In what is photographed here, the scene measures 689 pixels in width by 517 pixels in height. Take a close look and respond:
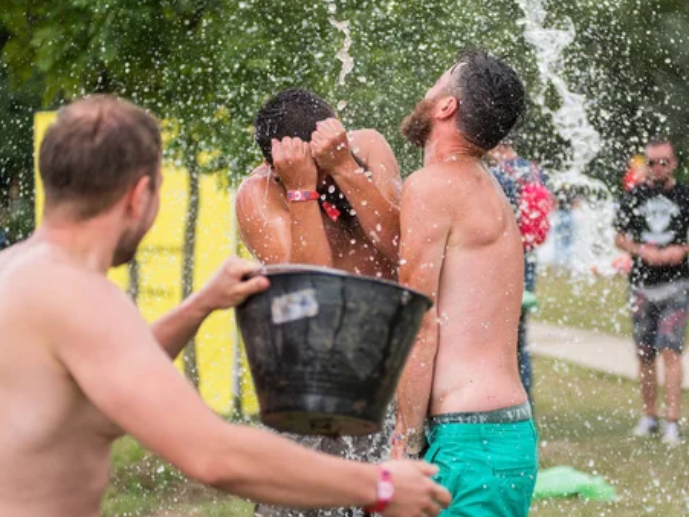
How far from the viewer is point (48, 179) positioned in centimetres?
217

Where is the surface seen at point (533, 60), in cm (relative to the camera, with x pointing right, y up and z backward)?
(142, 149, -932)

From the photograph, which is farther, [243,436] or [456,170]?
[456,170]

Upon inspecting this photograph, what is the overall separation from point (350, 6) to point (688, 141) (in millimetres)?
19565

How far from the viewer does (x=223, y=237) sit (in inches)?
328

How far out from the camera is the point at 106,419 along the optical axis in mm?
2153

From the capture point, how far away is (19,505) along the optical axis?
2130 mm

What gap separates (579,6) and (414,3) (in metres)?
3.36

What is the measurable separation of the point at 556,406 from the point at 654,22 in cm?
1107

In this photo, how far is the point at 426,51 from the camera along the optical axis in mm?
7103

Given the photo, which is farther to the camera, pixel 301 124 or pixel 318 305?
pixel 301 124

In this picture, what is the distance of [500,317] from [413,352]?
259 millimetres

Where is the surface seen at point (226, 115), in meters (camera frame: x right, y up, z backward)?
(-0.68, 0.83, -7.22)

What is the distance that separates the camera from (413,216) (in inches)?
129

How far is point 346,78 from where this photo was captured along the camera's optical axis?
22.6 ft

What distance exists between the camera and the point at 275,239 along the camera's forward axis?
3681mm

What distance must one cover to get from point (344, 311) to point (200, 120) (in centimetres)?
522

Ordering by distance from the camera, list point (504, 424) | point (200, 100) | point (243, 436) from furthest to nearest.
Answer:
point (200, 100)
point (504, 424)
point (243, 436)

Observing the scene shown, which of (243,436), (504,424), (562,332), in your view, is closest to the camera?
(243,436)

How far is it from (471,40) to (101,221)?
5.84m

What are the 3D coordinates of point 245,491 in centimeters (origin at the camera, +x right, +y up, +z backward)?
(-16, -38, -203)

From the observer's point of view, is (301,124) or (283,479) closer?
(283,479)

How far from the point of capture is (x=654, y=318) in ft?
26.9
